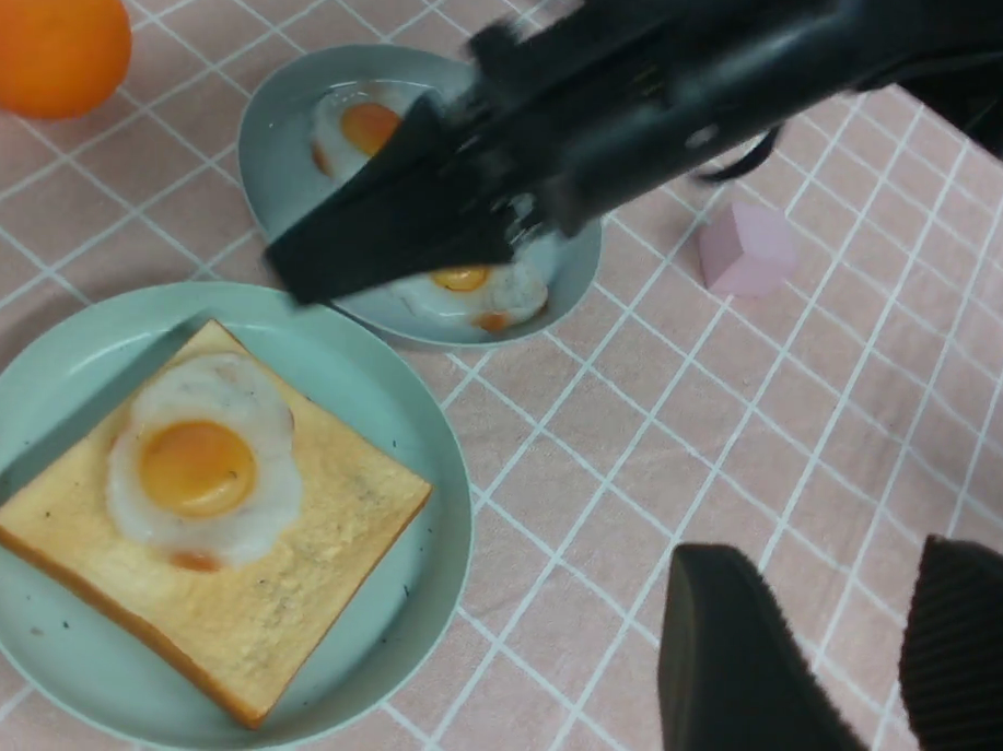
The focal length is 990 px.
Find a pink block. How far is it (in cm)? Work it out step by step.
Location: (743, 241)
Edge pixels: (699, 249), (794, 249)
Apparent span = 794 - 699 = 95 px
Physical span ~ 4.9 cm
Distance = focal length * physical span / apparent span = 990 * 4.9 / 95 = 51.1 cm
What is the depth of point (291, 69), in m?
0.49
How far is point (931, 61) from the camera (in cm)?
28.5
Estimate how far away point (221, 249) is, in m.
0.45
